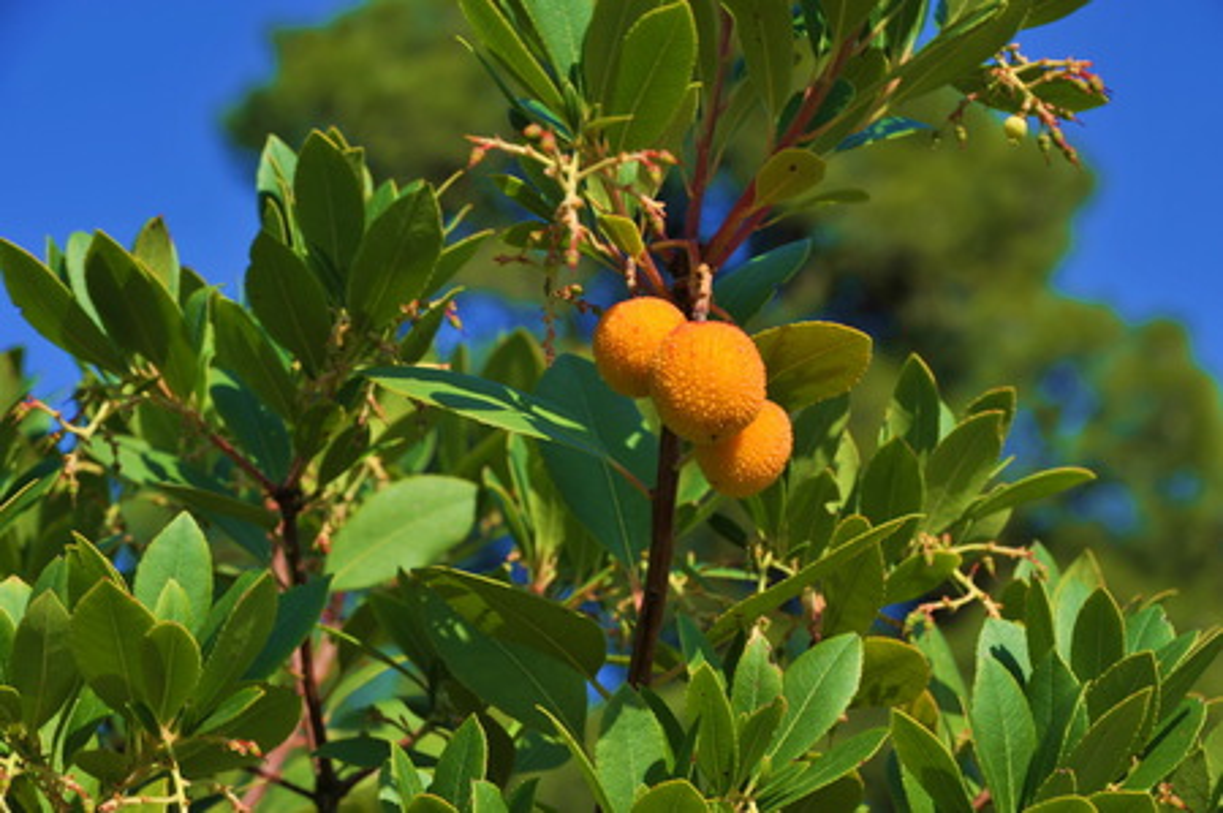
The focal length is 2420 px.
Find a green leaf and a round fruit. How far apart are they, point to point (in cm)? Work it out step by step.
Green leaf: pixel (487, 403), depth ≈ 44.7 cm
Round fruit: pixel (707, 382), depth ≈ 41.0 cm
Offset in the image plane ≈ 3.9 cm
Depth offset = 44.7 - 41.0 = 3.7 cm
Distance = √(offset in the image plane² + depth offset²) = √(3.9² + 3.7²) = 5.4 cm
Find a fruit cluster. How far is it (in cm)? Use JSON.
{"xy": [699, 390], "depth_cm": 41.0}
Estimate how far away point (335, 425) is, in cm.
52.6
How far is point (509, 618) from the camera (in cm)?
45.8
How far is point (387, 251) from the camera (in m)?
0.506
